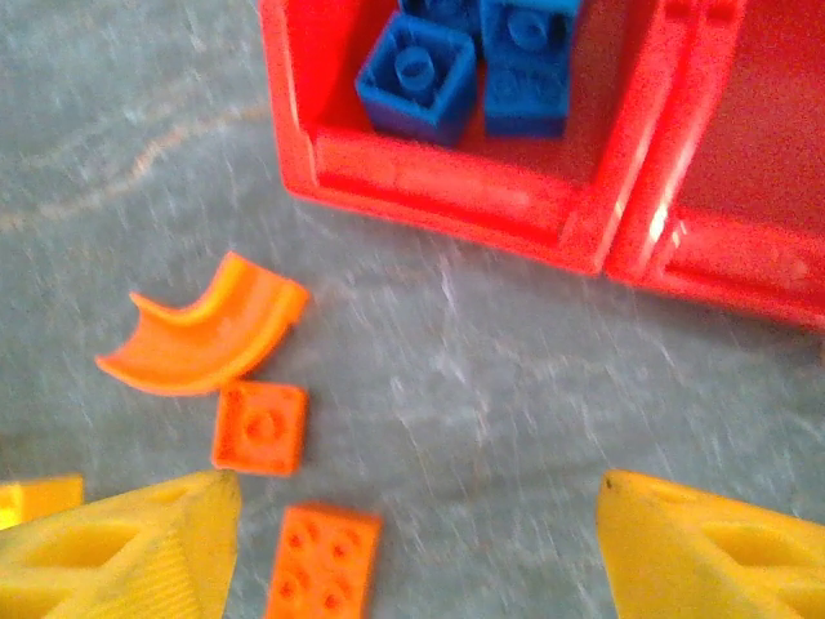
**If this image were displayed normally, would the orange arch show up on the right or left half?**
left

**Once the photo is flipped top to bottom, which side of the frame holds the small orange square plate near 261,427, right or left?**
left

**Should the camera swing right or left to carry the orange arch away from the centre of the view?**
right

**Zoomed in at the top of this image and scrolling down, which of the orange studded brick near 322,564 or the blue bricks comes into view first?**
the blue bricks

